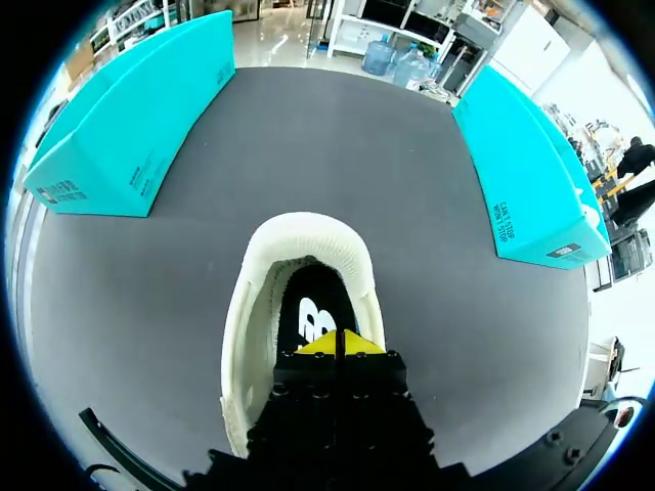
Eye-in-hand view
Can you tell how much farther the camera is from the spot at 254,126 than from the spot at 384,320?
3.7 cm
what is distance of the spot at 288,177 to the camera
20.2 cm
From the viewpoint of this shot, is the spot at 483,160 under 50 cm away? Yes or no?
yes
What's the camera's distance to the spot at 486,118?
22.8 cm
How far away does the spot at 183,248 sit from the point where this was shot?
16.0 cm
